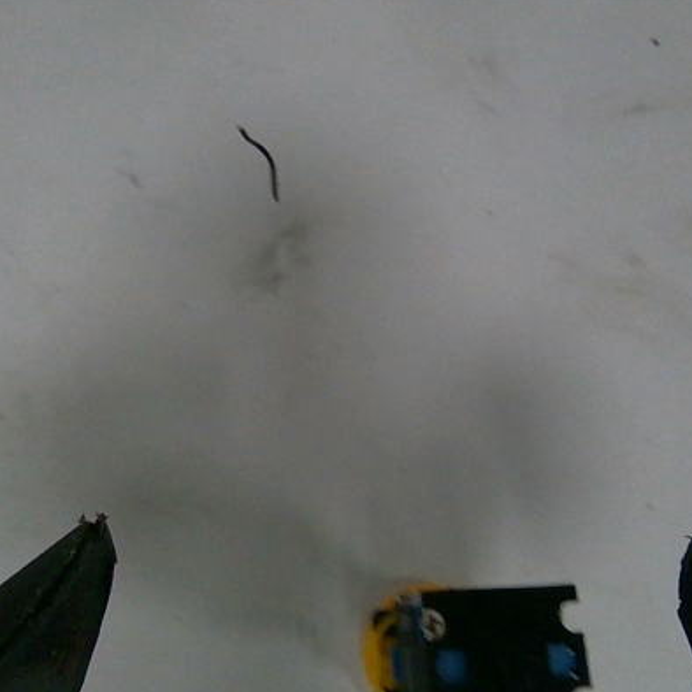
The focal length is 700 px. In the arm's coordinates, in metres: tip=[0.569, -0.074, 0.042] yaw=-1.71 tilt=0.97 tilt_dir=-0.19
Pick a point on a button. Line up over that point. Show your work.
Button: at (454, 666)
Where the gripper would land: (316, 619)
Offset right in the picture ~ 0.020 m
Offset up in the picture ~ -0.016 m
Picture right, in the arm's axes = (cos(yaw), sin(yaw)) = (cos(-1.71), sin(-1.71)) = (-0.139, -0.990)
Picture up, in the arm's axes = (-sin(yaw), cos(yaw)) = (0.990, -0.139)
Move = offset right * picture right + offset up * picture up = 0.020 * (-0.139, -0.990) + (-0.016) * (0.990, -0.139) = (-0.019, -0.018) m
Goal = tip + move = (0.569, -0.074) + (-0.019, -0.018) = (0.550, -0.092) m
Length of the move = sqrt((-0.019)**2 + (-0.018)**2) = 0.026 m
Lined up already (within 0.02 m)? 0.026 >= 0.02, so no
